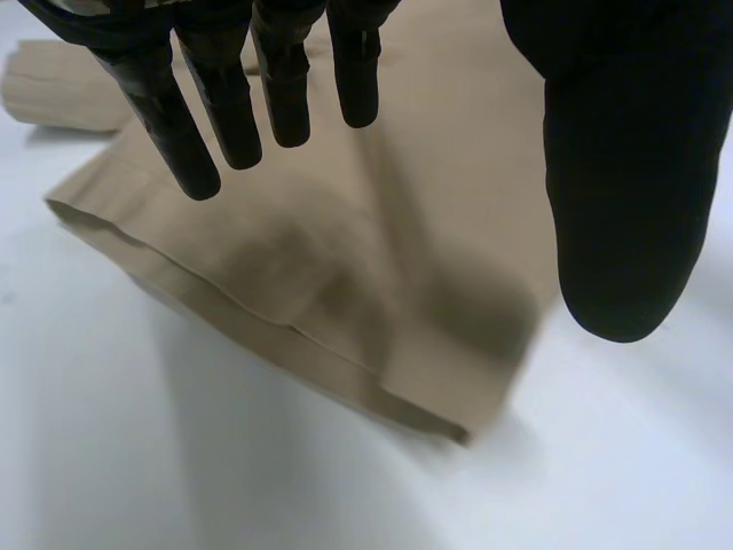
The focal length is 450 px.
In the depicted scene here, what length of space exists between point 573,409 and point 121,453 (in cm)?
18.1

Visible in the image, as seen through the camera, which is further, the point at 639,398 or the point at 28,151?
the point at 28,151

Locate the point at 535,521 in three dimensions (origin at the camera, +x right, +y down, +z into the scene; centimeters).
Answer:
(6.2, 9.0, 16.5)

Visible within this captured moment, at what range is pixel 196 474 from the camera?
0.549 ft

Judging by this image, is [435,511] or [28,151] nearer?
[435,511]

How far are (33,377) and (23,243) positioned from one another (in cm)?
8.9

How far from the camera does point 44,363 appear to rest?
19.0 cm

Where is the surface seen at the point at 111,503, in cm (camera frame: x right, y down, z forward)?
(-9.2, 8.1, 16.0)

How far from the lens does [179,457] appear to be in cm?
17.0

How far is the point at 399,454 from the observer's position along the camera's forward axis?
0.178 meters

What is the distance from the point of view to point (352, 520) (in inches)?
6.45

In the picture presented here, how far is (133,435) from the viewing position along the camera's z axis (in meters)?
0.172

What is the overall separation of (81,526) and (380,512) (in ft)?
0.346

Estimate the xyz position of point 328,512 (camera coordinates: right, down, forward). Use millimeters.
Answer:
(-15, 86, 165)

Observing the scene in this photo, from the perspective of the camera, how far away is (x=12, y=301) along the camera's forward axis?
0.213 m

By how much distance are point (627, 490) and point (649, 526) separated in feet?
0.042

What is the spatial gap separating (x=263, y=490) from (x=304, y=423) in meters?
0.029

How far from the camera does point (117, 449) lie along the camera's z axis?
169mm

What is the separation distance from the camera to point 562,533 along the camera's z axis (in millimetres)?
163

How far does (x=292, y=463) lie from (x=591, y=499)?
0.377ft

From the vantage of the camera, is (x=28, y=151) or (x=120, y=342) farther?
(x=28, y=151)
